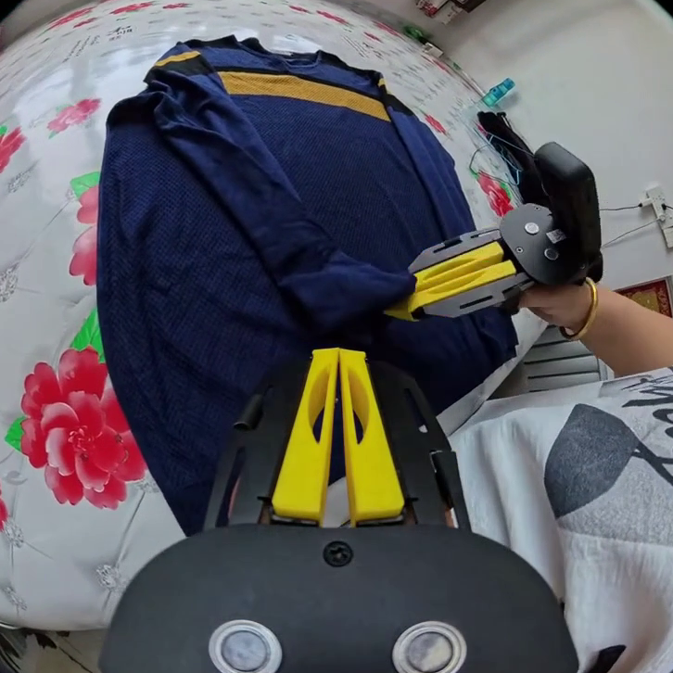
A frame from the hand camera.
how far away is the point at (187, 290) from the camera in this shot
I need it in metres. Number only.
0.206

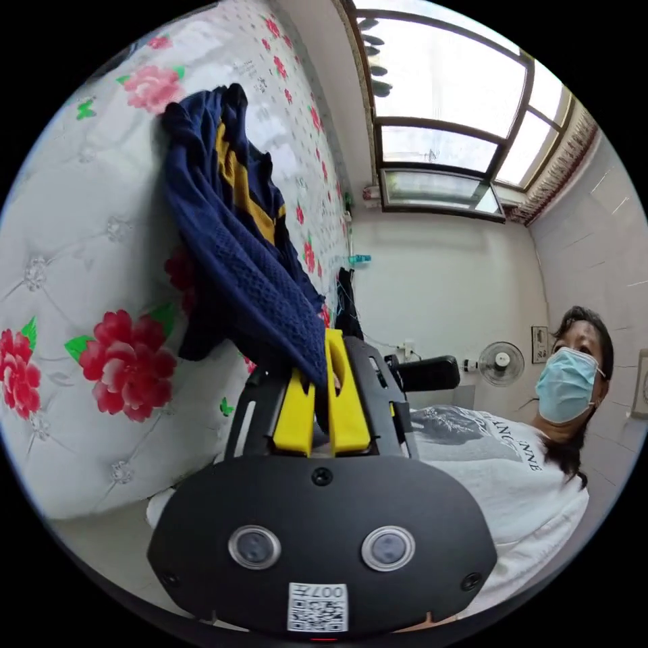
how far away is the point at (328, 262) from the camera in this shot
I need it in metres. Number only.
1.143

